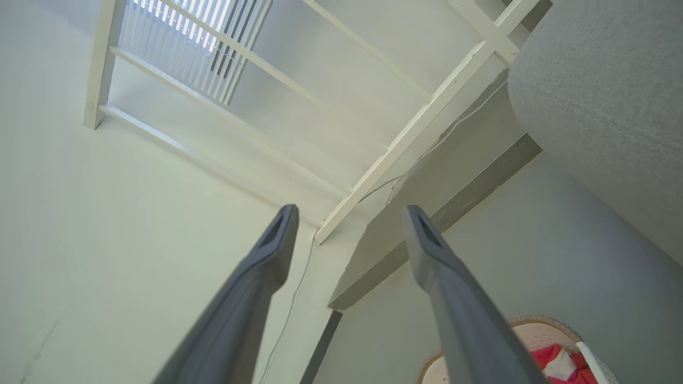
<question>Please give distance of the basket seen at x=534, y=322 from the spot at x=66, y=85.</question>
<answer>1287 millimeters</answer>
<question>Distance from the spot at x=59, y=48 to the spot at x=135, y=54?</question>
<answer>273 millimeters</answer>
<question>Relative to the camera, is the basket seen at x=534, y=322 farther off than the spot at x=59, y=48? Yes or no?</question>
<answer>No</answer>
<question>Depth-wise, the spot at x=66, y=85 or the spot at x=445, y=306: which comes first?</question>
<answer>The spot at x=445, y=306</answer>
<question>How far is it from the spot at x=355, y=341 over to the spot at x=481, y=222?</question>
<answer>556 millimeters</answer>
